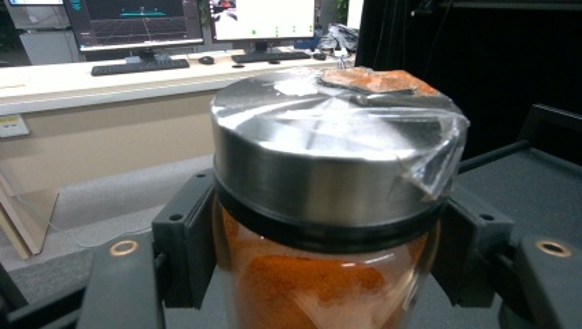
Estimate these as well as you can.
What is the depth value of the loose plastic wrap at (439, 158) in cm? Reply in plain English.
5.8 centimeters.
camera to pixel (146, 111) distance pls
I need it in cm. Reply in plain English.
It's roughly 132.2 centimeters from the lens.
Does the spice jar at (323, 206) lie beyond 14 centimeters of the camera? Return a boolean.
False
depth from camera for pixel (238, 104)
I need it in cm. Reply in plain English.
The depth is 7.0 centimeters.
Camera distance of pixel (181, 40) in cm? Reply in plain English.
Roughly 165.3 centimeters from the viewpoint.
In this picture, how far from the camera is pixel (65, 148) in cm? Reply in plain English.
Close to 123.8 centimeters.
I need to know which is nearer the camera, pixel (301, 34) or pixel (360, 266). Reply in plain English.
Pixel (360, 266) is closer.
